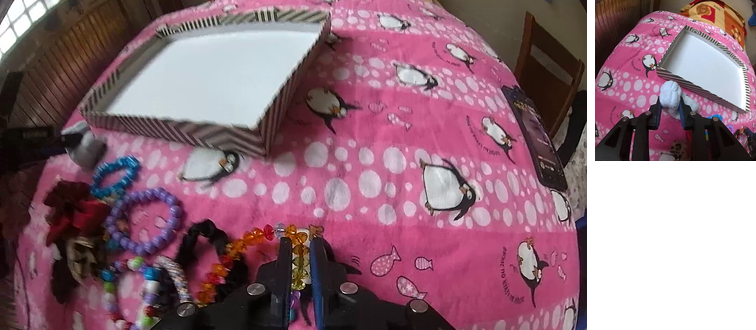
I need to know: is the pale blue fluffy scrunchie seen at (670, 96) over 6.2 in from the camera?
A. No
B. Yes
A
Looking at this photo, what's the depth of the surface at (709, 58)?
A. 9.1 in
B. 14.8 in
A
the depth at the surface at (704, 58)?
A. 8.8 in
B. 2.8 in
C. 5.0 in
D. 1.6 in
A
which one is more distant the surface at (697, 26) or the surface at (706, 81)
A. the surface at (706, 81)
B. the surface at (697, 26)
B
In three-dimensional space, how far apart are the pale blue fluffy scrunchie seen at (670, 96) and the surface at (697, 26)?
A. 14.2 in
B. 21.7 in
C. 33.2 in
A
